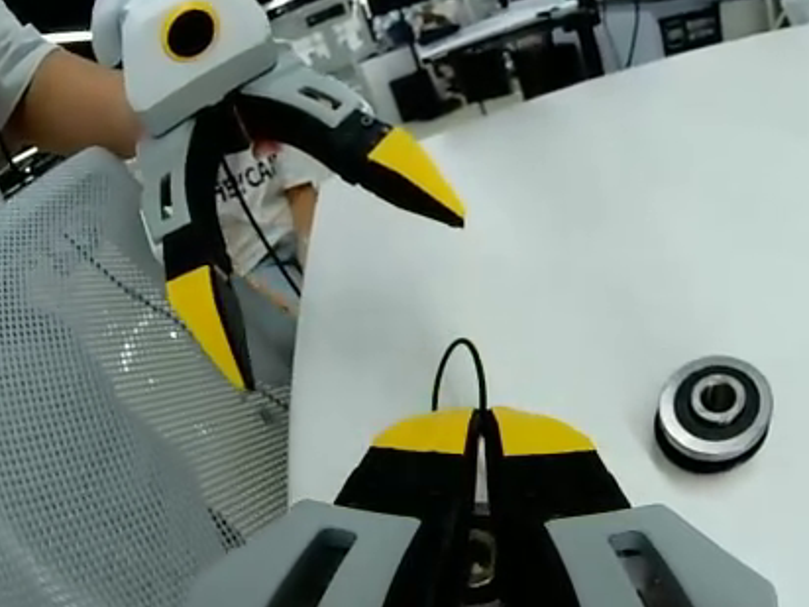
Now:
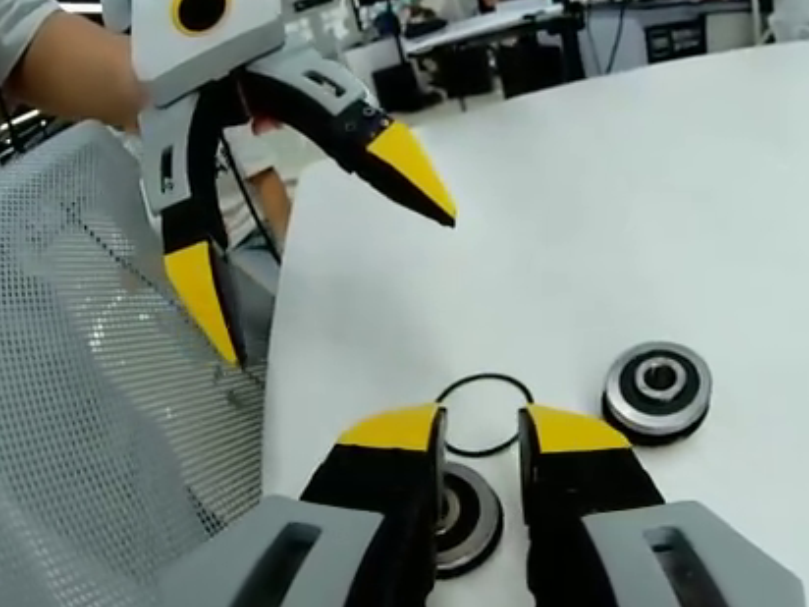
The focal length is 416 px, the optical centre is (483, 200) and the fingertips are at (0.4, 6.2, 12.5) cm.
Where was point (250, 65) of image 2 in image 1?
[244, 88]
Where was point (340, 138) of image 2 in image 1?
[341, 150]
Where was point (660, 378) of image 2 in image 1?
[718, 398]
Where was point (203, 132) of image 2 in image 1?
[200, 158]
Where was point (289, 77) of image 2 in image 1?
[284, 96]
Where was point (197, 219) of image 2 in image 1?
[198, 244]
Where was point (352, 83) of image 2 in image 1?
[348, 95]
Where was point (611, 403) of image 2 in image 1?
[665, 428]
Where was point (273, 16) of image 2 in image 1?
[262, 38]
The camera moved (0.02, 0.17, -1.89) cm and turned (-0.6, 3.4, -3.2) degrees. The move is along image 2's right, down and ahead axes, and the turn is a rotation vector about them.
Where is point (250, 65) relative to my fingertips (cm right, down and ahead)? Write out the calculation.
In image 1: (244, 88)
Lens distortion: too large to triangulate
Depth by eye: about 17.2 cm
Right of the camera: about -11.3 cm
Down from the camera: about -6.6 cm
From the fingertips = (right, down, depth) - fingertips = (-11.3, -6.6, 17.2) - (0.4, 6.2, 12.5) = (-11.7, -12.8, 4.7) cm
Would the fingertips close on that exact spot? no
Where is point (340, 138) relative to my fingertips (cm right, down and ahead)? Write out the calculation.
In image 1: (341, 150)
Lens distortion: too large to triangulate
Depth by eye: about 16.4 cm
Right of the camera: about -5.9 cm
Down from the camera: about -2.6 cm
From the fingertips = (right, down, depth) - fingertips = (-5.9, -2.6, 16.4) - (0.4, 6.2, 12.5) = (-6.3, -8.8, 3.9) cm
Would the fingertips close on that exact spot? no
